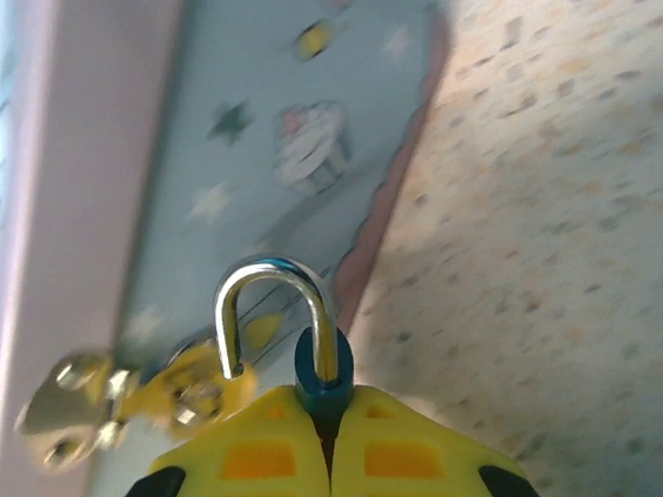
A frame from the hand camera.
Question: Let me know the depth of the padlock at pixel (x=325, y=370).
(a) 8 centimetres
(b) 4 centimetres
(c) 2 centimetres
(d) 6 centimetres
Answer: (a) 8 centimetres

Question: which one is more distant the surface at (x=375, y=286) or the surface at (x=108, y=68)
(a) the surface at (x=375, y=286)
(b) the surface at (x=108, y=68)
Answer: (a) the surface at (x=375, y=286)

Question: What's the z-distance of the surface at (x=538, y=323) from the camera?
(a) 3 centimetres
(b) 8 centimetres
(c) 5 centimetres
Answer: (b) 8 centimetres

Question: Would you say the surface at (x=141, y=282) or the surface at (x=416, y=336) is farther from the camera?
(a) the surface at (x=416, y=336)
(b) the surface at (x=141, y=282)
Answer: (a) the surface at (x=416, y=336)

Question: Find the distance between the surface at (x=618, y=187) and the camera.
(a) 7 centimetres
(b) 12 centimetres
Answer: (a) 7 centimetres

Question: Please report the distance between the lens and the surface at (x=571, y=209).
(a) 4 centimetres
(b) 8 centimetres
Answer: (b) 8 centimetres

